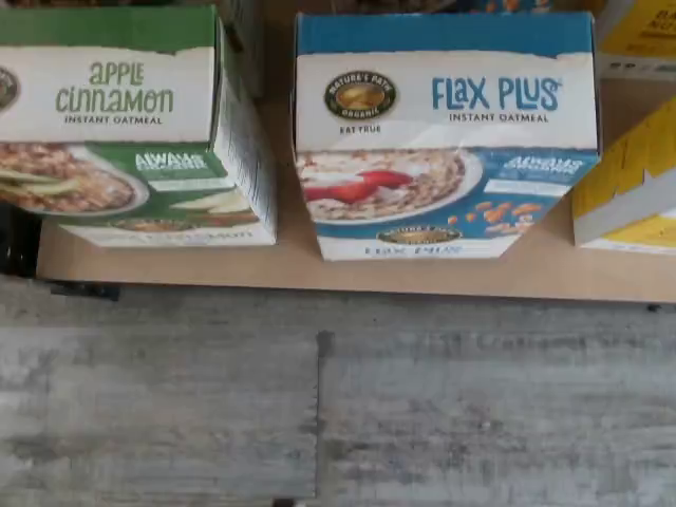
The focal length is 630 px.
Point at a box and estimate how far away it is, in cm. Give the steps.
Location: (447, 129)
Opposite edges: (295, 137), (597, 135)
Span in the image = sqrt((597 - 295)^2 + (137 - 135)^2) = 302 px
Physical span ≈ 12.2 cm
Distance from the camera = focal length * physical span / span in the image = 630 * 12.2 / 302 = 25.5 cm
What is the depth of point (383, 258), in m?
0.437
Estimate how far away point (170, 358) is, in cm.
53.6
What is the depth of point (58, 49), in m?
0.271
